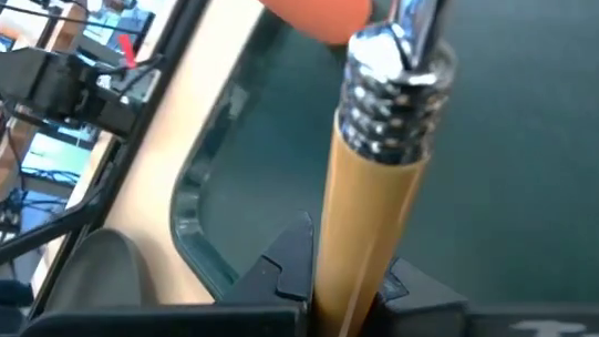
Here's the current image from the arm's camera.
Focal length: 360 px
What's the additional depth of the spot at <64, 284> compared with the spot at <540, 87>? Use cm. 27.0 cm
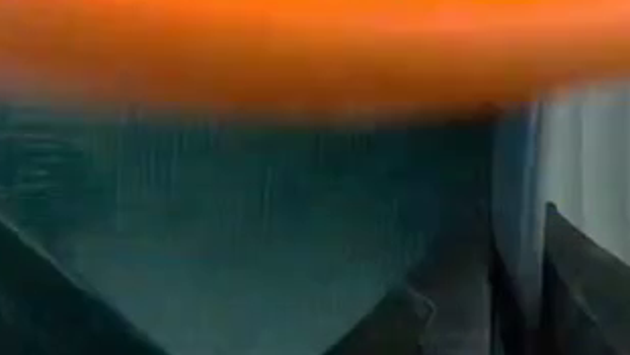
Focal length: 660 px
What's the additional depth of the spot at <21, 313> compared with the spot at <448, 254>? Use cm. 5.1 cm
